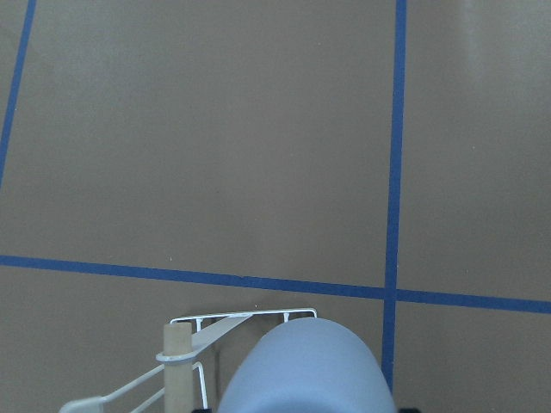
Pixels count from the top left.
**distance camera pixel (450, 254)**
346 mm

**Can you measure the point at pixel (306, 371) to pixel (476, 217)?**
273 mm

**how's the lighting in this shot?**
it's fairly dim and even, with no harsh glare on the surface.

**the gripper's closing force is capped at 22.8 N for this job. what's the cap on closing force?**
22.8 N

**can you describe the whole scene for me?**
the view is mostly a plain grey-brown surface crossed by blue lines. along the bottom there's a pale rounded object, with a white wire frame and a beige post to its left.

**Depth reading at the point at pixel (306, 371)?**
134 mm

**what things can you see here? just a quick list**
blue-lined surface, white wire frame, beige post, pale rounded object

